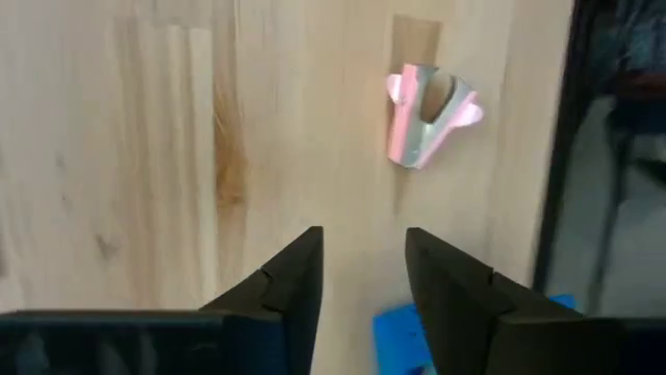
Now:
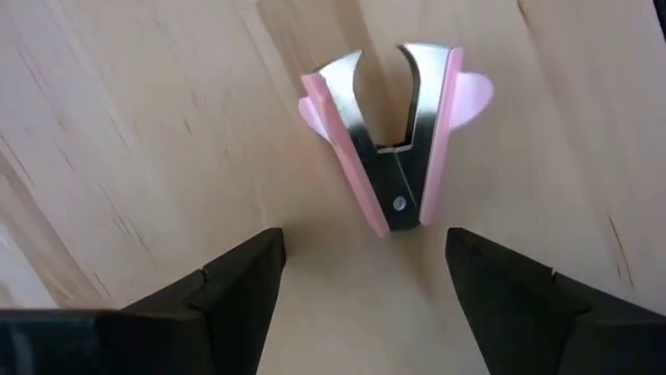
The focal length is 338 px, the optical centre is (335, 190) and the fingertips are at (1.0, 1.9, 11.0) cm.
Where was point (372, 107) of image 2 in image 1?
[419, 98]
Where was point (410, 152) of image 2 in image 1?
[432, 127]
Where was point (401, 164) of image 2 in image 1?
[424, 132]
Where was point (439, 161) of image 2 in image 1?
[441, 140]
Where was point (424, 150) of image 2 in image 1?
[438, 130]
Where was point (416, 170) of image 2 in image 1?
[429, 139]
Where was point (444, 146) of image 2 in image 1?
[448, 133]
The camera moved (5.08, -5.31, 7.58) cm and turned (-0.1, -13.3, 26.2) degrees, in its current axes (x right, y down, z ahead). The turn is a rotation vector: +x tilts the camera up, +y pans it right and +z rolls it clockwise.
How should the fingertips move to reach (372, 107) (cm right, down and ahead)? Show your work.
In image 1: (419, 98)
Lens distortion: small
Without the rotation = (419, 98) rotated by (0.1, 13.3, -26.2) degrees = (451, 43)
Parallax in x = 451 − 372 = 79 px
Pixels from centre = 451 − 335 = 116 px
Depth = (focal length × move right − pixels from centre × move ahead) / parallax = (338 × 5.08 − 116 × 7.58) / 79 = (1717.04 − 879.28) / 79 = 837.76 / 79 = 10.6 cm
Right of the camera = (x − centre x) × depth / focal length = (372 − 335) × 10.6 / 338 = 1.2 cm
Down from the camera = (y − centre y) × depth / focal length = (107 − 190) × 10.6 / 338 = -2.6 cm
Offset = (right, down, depth) − fingertips = (1.2, -2.6, 10.6) − (1.0, 1.9, 11.0) = (0.2, -4.5, -0.4) cm
Between the fingers? no
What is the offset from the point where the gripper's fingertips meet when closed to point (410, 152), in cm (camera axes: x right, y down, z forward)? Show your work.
In image 1: (432, 127)
Lens distortion: small
Without the rotation = (432, 127) rotated by (0.1, 13.3, -26.2) degrees = (478, 63)
Parallax in y = 63 − 152 = -89 px
Pixels from centre = 63 − 190 = -127 px
Depth = (focal length × move down − pixels from centre × move ahead) / parallax = (338 × (-5.31) − (-127) × 7.58) / (-89) = (-1794.78 − (-962.66)) / (-89) = -832.12 / (-89) = 9.3 cm
Right of the camera = (x − centre x) × depth / focal length = (410 − 335) × 9.3 / 338 = 2.1 cm
Down from the camera = (y − centre y) × depth / focal length = (152 − 190) × 9.3 / 338 = -1.0 cm
Offset = (right, down, depth) − fingertips = (2.1, -1.0, 9.3) − (1.0, 1.9, 11.0) = (1.1, -2.9, -1.7) cm
Between the fingers? no
